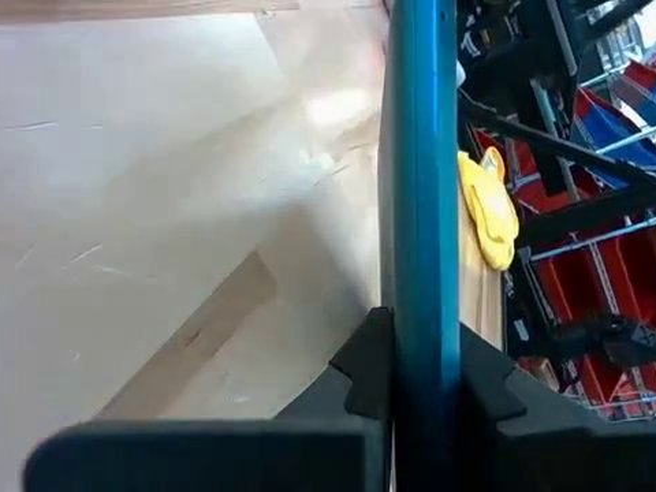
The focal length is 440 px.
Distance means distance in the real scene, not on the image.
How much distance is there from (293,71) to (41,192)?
0.587ft

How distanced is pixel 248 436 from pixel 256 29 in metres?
0.250

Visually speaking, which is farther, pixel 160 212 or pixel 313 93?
pixel 313 93

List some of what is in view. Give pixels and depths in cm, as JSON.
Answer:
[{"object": "cloth", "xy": [487, 205], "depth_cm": 54.1}]

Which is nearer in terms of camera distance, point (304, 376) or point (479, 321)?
point (304, 376)

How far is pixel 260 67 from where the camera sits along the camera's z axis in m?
0.235

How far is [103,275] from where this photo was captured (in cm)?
12.6

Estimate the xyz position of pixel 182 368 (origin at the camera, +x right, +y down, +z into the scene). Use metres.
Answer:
(-0.043, 0.037, 0.137)

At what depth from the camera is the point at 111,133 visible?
0.144m

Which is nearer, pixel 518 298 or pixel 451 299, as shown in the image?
pixel 451 299

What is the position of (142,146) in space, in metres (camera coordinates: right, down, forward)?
(-0.061, -0.033, 0.152)

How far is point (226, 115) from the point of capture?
0.643 ft

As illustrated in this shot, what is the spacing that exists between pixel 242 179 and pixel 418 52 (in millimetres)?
131

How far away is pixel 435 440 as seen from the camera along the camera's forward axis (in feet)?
0.218

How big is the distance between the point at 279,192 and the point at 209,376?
96 mm

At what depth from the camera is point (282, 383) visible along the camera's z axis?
0.558 feet

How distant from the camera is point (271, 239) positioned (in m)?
0.194

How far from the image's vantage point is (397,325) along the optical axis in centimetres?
7.1
